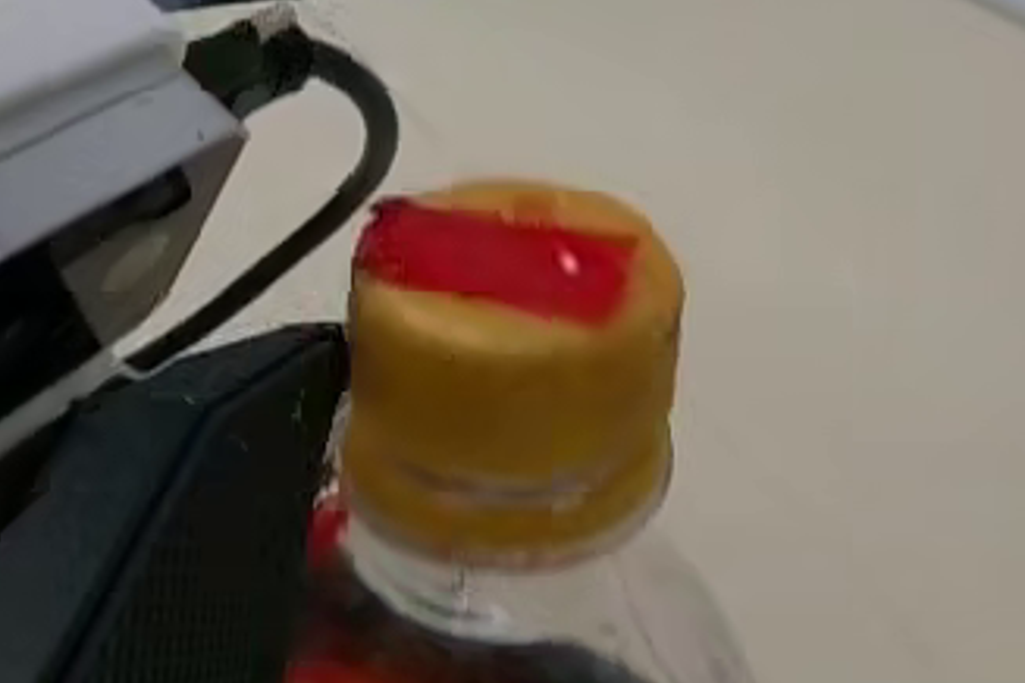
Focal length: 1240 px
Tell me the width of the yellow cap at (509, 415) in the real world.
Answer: 0.028 metres.
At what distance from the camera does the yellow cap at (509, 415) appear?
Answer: 0.102 metres.
